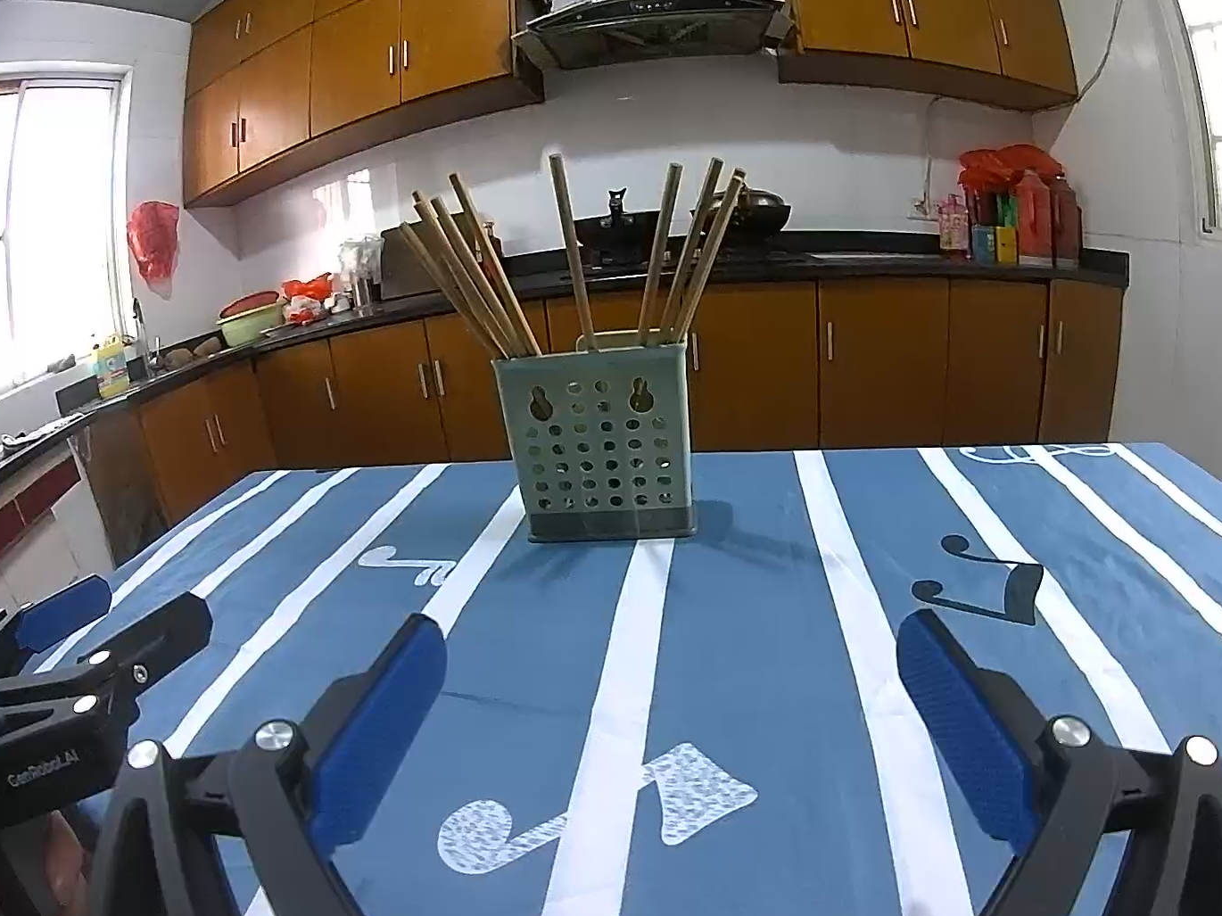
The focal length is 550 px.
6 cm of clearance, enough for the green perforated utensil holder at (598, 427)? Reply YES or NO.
NO
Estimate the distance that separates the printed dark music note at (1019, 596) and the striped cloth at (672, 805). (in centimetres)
24.8 cm
